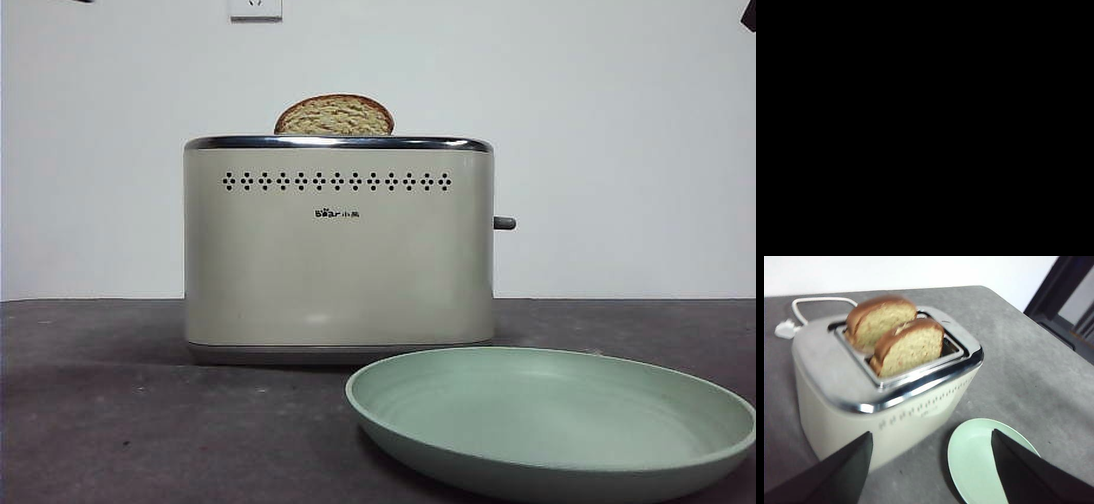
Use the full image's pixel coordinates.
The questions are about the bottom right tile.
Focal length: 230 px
Is the toaster at pixel (x=862, y=405) positioned less than 0.07 m from the arm's fingertips? Write 1 for yes and 0 for no.
Answer:
0
